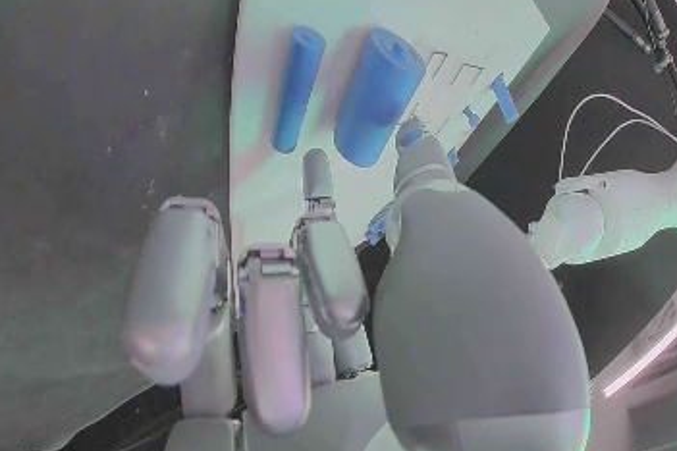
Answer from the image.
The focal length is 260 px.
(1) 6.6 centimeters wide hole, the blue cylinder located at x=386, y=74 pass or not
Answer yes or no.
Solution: yes
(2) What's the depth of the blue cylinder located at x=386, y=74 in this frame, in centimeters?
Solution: About 12 centimeters.
